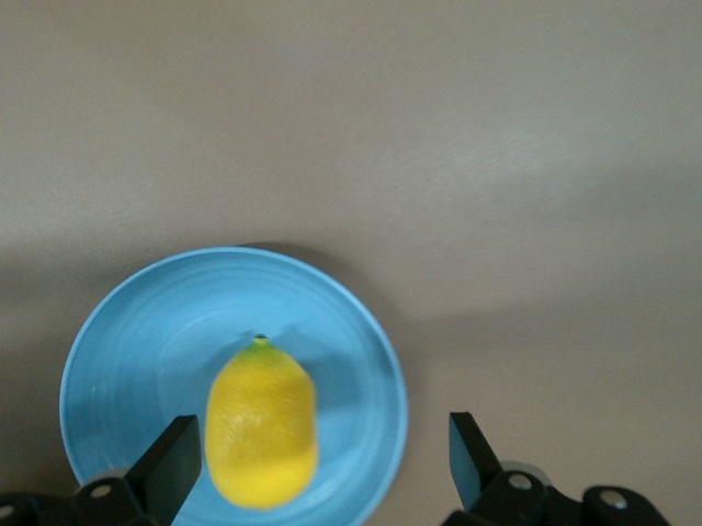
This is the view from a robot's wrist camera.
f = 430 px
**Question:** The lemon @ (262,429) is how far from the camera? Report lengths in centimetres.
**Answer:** 20.9 centimetres

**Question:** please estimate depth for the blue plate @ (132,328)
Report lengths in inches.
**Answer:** 9.8 inches

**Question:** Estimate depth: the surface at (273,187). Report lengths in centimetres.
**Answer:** 25.6 centimetres

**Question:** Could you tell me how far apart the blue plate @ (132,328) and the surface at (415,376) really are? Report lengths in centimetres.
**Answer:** 17.5 centimetres

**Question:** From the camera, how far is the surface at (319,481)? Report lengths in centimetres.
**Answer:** 26.5 centimetres

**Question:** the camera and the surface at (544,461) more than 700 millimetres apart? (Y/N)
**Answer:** N

